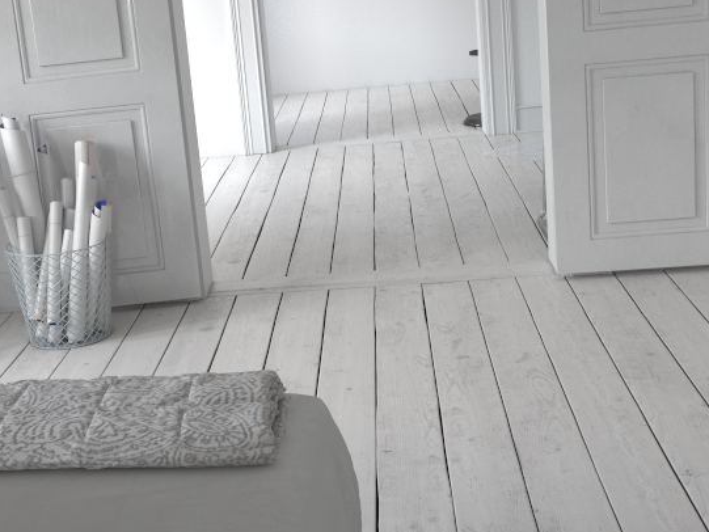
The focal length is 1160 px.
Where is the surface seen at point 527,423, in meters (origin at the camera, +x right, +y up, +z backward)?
(0.45, -0.41, -3.11)

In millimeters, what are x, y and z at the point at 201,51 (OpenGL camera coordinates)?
(-953, 1334, -7134)

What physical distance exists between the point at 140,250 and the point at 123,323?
0.91 ft

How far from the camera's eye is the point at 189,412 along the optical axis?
1.79 m

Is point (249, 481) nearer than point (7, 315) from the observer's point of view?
Yes

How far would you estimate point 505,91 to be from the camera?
282 inches

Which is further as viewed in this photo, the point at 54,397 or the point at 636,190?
the point at 636,190

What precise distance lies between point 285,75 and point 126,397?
326 inches

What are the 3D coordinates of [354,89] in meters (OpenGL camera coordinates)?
(0.00, 1.50, -9.89)

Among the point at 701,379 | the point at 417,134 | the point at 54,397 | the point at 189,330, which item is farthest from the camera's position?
the point at 417,134

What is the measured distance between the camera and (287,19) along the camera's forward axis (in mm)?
9800

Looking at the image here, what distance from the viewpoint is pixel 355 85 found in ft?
32.6

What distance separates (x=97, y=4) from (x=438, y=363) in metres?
1.73

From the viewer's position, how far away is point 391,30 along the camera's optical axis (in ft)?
32.2

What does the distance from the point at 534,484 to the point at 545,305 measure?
1.31 m

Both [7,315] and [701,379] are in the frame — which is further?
[7,315]

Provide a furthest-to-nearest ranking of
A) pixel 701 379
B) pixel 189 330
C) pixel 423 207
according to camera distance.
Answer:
pixel 423 207 → pixel 189 330 → pixel 701 379

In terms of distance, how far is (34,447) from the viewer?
1714 mm

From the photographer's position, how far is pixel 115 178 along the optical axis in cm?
417

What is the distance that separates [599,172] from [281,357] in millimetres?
1339

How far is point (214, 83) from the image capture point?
23.6ft

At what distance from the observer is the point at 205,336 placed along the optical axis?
13.0 feet

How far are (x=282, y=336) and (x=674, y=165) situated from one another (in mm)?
1496
